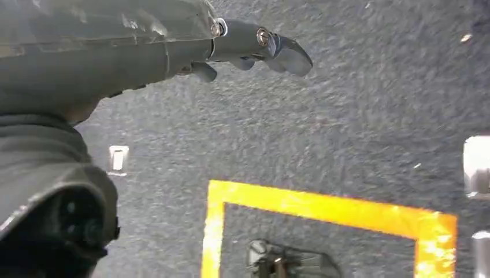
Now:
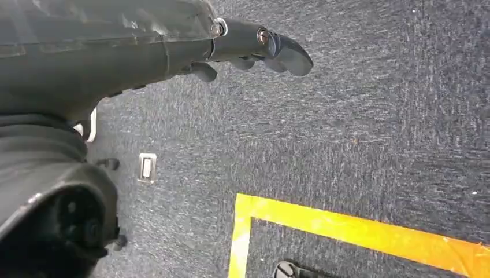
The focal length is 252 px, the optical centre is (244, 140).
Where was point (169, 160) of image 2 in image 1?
[141, 152]
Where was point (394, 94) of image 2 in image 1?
[351, 80]
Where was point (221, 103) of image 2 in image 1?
[193, 93]
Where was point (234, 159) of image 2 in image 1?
[206, 147]
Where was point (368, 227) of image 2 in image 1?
[331, 203]
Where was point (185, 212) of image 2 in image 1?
[158, 202]
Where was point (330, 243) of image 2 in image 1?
[297, 220]
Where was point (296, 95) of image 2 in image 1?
[264, 84]
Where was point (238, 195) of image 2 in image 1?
[211, 182]
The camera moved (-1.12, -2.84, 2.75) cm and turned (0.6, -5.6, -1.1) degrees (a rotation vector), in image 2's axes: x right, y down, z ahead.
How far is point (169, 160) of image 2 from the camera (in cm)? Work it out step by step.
In image 1: (141, 152)
Lens distortion: small
Corrected for the turn = (141, 152) rotated by (-0.6, 5.6, 1.1) degrees = (168, 153)
Disparity in y = 153 − 160 = -7 px, too small to triangulate
Estimated depth ≈ 93.2 cm
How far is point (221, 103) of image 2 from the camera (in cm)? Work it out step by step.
In image 1: (193, 93)
Lens distortion: small
Corrected for the turn = (193, 93) rotated by (-0.6, 5.6, 1.1) degrees = (219, 96)
Disparity in y = 96 − 103 = -7 px, too small to triangulate
Estimated depth ≈ 80.8 cm
